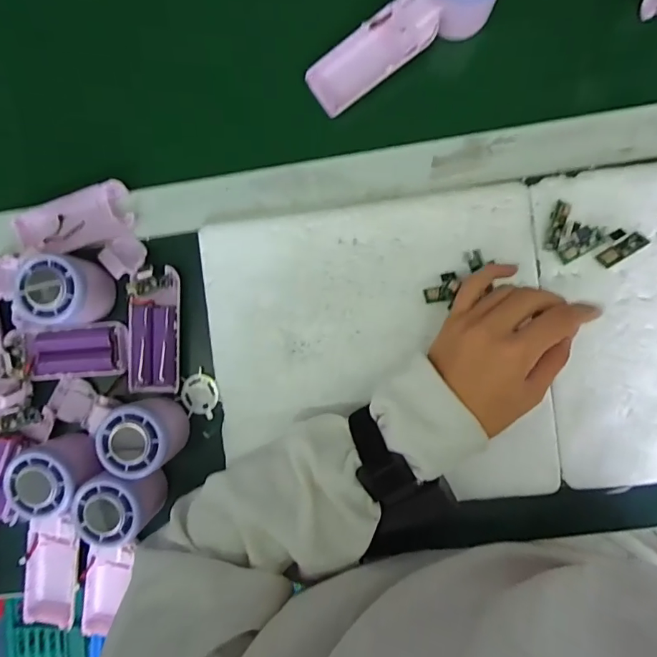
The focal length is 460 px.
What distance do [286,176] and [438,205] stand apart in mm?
134

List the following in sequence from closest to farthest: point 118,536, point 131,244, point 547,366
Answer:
point 547,366 < point 118,536 < point 131,244

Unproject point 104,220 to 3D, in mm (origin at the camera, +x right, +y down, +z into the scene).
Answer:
(-197, -95, 403)

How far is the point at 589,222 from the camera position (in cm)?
35.9

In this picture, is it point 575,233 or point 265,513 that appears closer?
point 265,513

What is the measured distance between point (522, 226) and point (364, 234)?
12.6cm

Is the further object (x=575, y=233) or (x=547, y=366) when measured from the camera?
(x=575, y=233)

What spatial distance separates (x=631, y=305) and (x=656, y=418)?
0.09m

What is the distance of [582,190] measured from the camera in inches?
14.20

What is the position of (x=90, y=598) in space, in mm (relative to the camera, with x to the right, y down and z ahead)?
(-201, 228, 388)

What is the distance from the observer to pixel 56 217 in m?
0.40

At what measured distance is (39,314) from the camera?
1.159 feet

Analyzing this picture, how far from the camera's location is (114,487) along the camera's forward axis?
349 mm

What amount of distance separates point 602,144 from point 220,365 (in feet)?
1.19

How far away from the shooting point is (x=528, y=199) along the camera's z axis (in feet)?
1.21

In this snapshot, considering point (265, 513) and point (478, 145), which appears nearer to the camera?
point (265, 513)

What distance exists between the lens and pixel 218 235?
387mm

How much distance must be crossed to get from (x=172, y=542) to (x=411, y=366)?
21.5 cm

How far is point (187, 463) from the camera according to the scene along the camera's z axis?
1.289 ft

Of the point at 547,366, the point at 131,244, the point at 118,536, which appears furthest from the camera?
the point at 131,244

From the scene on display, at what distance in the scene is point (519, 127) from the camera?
380 millimetres

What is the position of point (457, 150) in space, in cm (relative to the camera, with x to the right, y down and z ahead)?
(10.7, -14.7, 38.1)

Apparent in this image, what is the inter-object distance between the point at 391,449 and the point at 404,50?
1.018 ft
